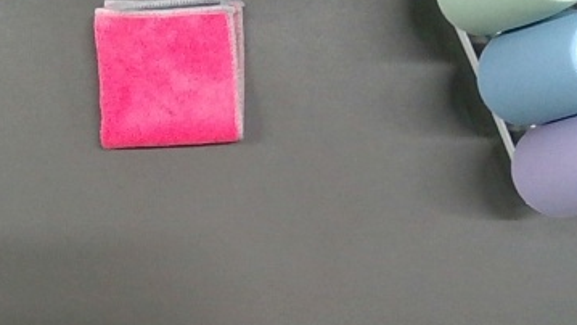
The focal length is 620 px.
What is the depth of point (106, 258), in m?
0.57
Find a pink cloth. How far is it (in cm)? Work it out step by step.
Position in the image: (171, 63)
Edge pixels: (100, 76), (243, 69)
Size in pixels = sqrt((243 - 100)^2 + (76 - 69)^2) = 143 px
Real size: about 11.8 cm
Depth = focal length * real size / size in pixels = 620 * 11.8 / 143 = 51.2 cm
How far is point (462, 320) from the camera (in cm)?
57.6
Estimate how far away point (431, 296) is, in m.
0.57
